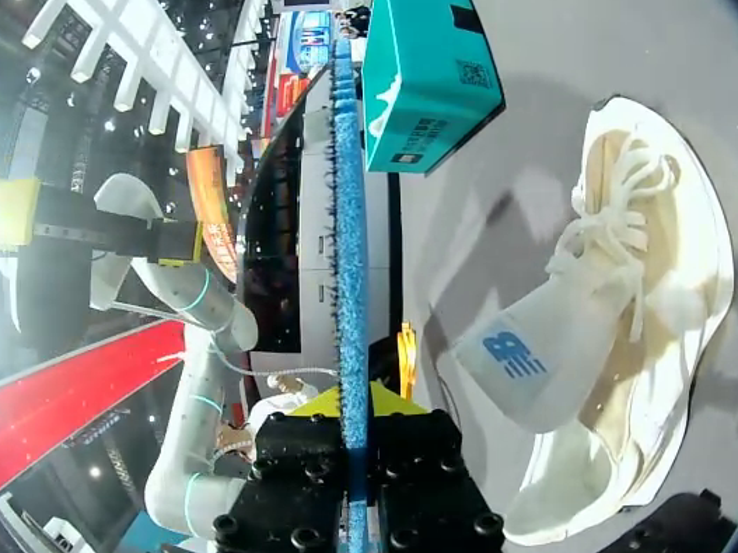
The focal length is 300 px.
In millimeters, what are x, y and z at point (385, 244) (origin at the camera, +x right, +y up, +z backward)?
(148, 284, -2607)

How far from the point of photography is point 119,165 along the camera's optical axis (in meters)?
3.691

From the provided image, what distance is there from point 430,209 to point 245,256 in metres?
2.214

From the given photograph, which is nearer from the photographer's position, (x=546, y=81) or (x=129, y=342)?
(x=546, y=81)

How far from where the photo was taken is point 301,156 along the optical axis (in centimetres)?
246.1

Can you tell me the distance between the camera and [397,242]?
2614mm

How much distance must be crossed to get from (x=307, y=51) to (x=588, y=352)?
27.318ft

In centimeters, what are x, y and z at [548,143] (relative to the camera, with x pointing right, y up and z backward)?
(18.7, 13.8, -24.6)

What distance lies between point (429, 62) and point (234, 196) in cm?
675.3

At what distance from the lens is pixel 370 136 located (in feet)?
2.025

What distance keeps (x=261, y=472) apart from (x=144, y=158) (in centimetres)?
657.6

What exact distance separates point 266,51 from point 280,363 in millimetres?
8192

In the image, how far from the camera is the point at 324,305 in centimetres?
254.3

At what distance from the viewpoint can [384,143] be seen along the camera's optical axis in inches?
18.75

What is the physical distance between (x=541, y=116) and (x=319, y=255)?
235.5 centimetres

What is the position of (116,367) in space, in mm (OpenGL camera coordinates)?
(-4340, -1585, -3579)

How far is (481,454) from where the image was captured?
0.390 metres

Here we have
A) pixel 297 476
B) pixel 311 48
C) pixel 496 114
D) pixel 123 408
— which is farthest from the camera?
pixel 311 48

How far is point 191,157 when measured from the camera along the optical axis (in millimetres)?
5696

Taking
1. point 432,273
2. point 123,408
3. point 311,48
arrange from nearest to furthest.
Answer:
1. point 432,273
2. point 123,408
3. point 311,48

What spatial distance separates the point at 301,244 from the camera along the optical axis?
98.77 inches

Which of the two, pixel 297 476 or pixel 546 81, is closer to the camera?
pixel 297 476

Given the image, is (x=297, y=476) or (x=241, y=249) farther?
(x=241, y=249)
